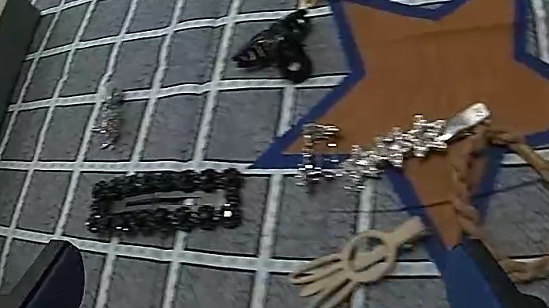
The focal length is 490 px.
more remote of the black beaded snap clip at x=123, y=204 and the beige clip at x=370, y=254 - The black beaded snap clip
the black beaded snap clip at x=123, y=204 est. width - 2.9 cm
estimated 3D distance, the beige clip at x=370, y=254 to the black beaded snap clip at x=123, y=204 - 12.0 cm
